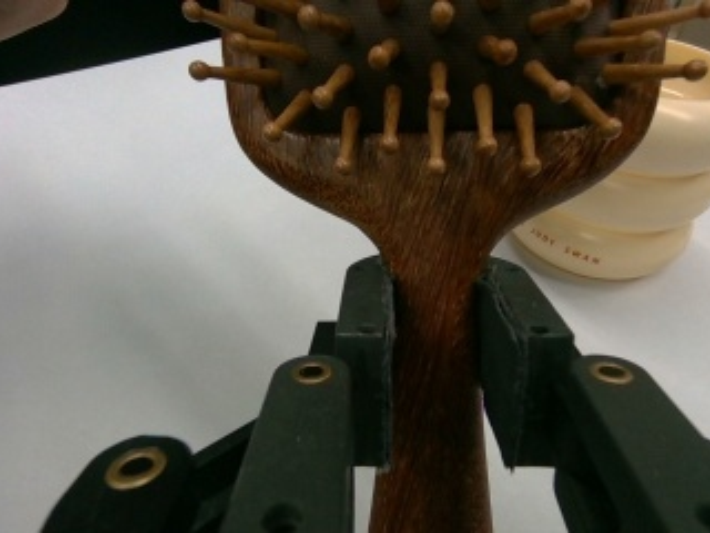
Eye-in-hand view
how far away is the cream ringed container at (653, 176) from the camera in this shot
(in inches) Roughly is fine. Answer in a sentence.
The camera is separated from the cream ringed container at (653, 176) by 8 in.
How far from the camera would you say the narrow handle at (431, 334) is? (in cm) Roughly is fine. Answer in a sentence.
Measured from the camera, the narrow handle at (431, 334) is 8 cm away.
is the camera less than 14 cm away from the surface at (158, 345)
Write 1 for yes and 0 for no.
0
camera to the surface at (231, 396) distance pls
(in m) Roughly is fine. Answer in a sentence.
The surface at (231, 396) sits 0.21 m from the camera.
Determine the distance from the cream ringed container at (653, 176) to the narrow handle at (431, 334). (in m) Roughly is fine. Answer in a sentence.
Taking depth into account, the cream ringed container at (653, 176) and the narrow handle at (431, 334) are 0.18 m apart.
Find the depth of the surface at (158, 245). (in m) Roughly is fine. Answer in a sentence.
In this image, the depth of the surface at (158, 245) is roughly 0.27 m.
